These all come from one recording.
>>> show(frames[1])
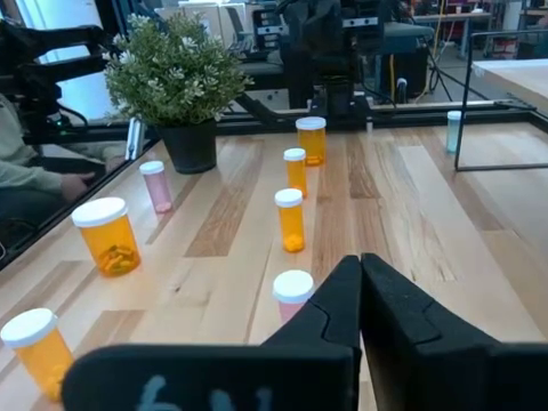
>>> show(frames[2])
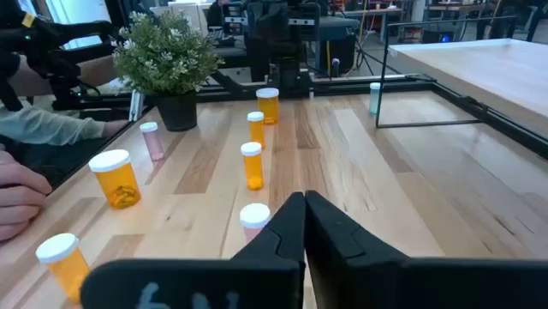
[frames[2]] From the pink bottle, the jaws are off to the right as seen in the photo.
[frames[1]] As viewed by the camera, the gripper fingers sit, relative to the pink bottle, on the right.
